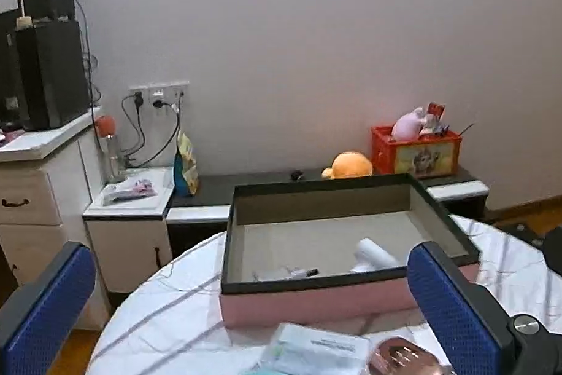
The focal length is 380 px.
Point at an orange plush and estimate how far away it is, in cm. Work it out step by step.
Position in the image: (346, 166)
Endpoints: (329, 166), (371, 162)
Apparent size = sqrt((371 - 329)^2 + (166 - 162)^2) = 42 px
Actual size: about 14.7 cm
Depth = focal length * actual size / apparent size = 380 * 14.7 / 42 = 133.0 cm
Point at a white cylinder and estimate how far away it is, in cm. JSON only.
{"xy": [374, 253], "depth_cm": 37.1}
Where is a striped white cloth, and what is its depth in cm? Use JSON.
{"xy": [159, 351], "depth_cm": 31.9}
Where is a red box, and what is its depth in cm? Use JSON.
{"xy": [420, 152], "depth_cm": 131.4}
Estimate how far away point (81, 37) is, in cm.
139.3
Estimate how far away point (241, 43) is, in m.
1.421
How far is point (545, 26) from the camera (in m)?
1.373
